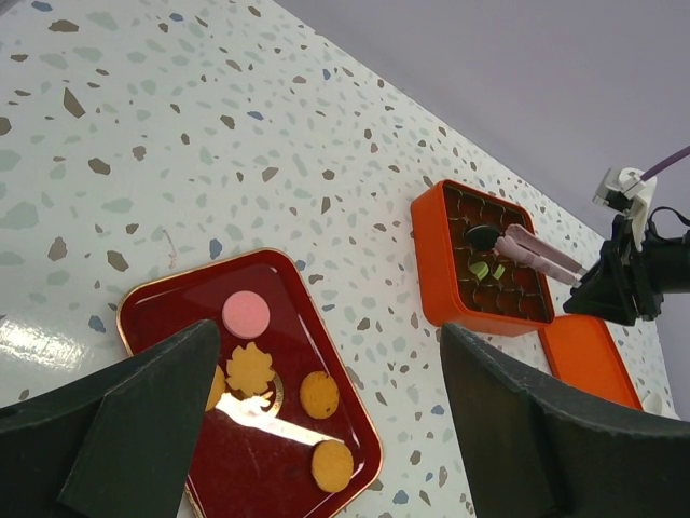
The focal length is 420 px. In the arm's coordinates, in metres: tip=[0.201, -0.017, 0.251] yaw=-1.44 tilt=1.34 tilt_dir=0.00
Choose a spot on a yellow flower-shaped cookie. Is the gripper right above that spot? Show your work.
Yellow flower-shaped cookie: at (250, 372)
Spot straight below the gripper: (186, 411)
Error right in the picture ≈ 0.046 m
Error up in the picture ≈ 0.033 m
Picture right, in the arm's axes = (cos(yaw), sin(yaw)) = (cos(-1.44), sin(-1.44)) = (0.130, -0.991)
Picture up, in the arm's axes = (-sin(yaw), cos(yaw)) = (0.991, 0.130)
Move = error right × picture right + error up × picture up = 0.046 × (0.130, -0.991) + 0.033 × (0.991, 0.130) = (0.039, -0.041) m
Goal = tip + move = (0.201, -0.017) + (0.039, -0.041) = (0.240, -0.058) m
Distance to move = √(0.039² + (-0.041)²) = 0.057 m
Lined up (within 0.02 m)? 0.057 ≥ 0.02, so no
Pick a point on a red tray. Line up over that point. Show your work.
Red tray: at (248, 474)
Spot straight below the gripper: (186, 411)
Error right in the picture ≈ 0.057 m
Error up in the picture ≈ -0.046 m
Picture right, in the arm's axes = (cos(yaw), sin(yaw)) = (cos(-1.44), sin(-1.44)) = (0.130, -0.991)
Picture up, in the arm's axes = (-sin(yaw), cos(yaw)) = (0.991, 0.130)
Move = error right × picture right + error up × picture up = 0.057 × (0.130, -0.991) + (-0.046) × (0.991, 0.130) = (-0.038, -0.062) m
Goal = tip + move = (0.201, -0.017) + (-0.038, -0.062) = (0.163, -0.079) m
Distance to move = √((-0.038)² + (-0.062)²) = 0.073 m
Lined up to begin with (within 0.02 m)? 0.073 ≥ 0.02, so no
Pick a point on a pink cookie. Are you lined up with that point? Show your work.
Pink cookie: at (245, 310)
Spot straight below the gripper: (186, 411)
Error right in the picture ≈ 0.036 m
Error up in the picture ≈ 0.090 m
Picture right, in the arm's axes = (cos(yaw), sin(yaw)) = (cos(-1.44), sin(-1.44)) = (0.130, -0.991)
Picture up, in the arm's axes = (-sin(yaw), cos(yaw)) = (0.991, 0.130)
Move = error right × picture right + error up × picture up = 0.036 × (0.130, -0.991) + 0.090 × (0.991, 0.130) = (0.094, -0.024) m
Goal = tip + move = (0.201, -0.017) + (0.094, -0.024) = (0.295, -0.041) m
Distance to move = √(0.094² + (-0.024)²) = 0.097 m
Lined up (within 0.02 m)? 0.097 ≥ 0.02, so no
